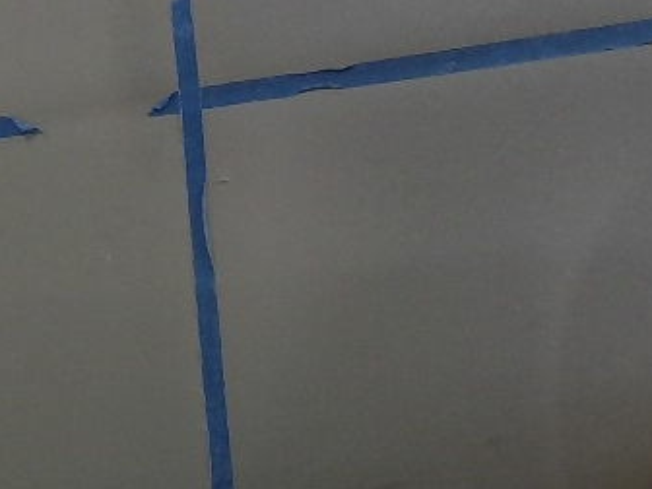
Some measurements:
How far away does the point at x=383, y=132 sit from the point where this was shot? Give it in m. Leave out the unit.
0.374

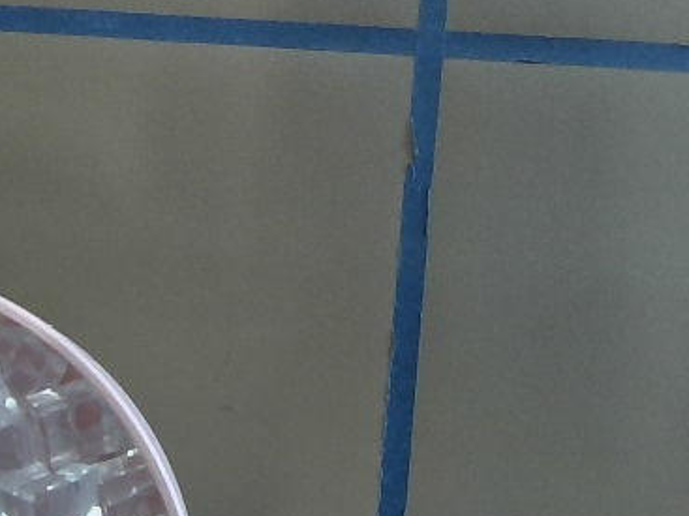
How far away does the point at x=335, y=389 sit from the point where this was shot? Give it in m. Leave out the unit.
0.314

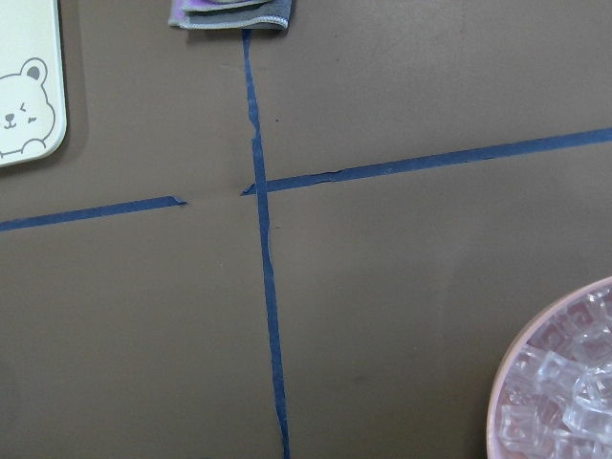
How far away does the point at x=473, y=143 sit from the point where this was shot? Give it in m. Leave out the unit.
0.355

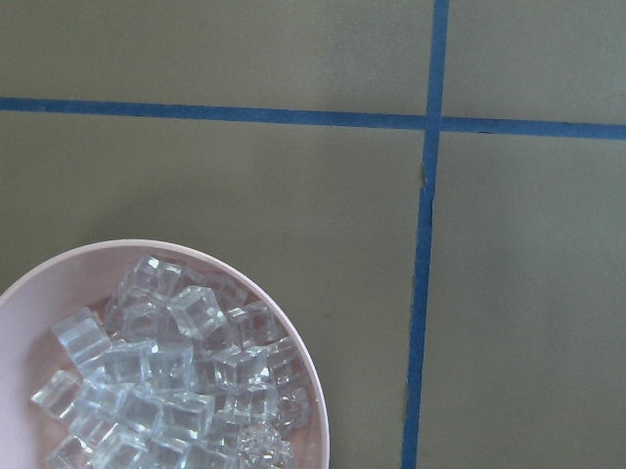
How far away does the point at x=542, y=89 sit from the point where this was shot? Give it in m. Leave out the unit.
0.306

